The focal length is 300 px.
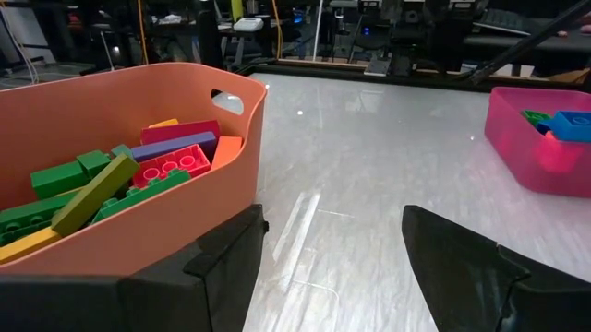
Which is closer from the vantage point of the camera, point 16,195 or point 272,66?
point 16,195

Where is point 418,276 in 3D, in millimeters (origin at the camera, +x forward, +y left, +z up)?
(93, -38, -33)

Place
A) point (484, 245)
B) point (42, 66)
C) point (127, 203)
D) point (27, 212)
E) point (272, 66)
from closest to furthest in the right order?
point (484, 245)
point (127, 203)
point (27, 212)
point (272, 66)
point (42, 66)

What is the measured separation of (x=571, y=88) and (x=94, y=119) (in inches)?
33.13

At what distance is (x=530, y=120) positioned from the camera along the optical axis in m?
0.38

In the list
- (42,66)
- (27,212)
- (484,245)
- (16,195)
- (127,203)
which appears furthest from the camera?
(42,66)

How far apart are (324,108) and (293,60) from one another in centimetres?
33.8

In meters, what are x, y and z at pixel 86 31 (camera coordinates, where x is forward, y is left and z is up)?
(2.892, 2.071, 1.348)

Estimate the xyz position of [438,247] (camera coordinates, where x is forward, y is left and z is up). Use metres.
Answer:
(0.081, -0.038, -0.021)

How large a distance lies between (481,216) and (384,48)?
53.3 cm

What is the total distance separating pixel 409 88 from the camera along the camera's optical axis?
645 millimetres

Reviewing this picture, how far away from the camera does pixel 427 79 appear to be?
0.66m

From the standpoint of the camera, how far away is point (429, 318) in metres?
0.21

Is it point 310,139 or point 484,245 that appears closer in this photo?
point 484,245

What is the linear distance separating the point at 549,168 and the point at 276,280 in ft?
1.00

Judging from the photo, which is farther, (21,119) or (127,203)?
(21,119)

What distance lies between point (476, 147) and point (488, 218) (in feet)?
0.52

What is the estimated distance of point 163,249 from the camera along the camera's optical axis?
23.5 centimetres

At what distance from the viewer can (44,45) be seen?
2.97 meters

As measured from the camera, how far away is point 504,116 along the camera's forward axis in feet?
1.29

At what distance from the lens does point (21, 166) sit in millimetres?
281

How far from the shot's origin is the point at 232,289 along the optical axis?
0.08 metres

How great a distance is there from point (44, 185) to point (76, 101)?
89mm
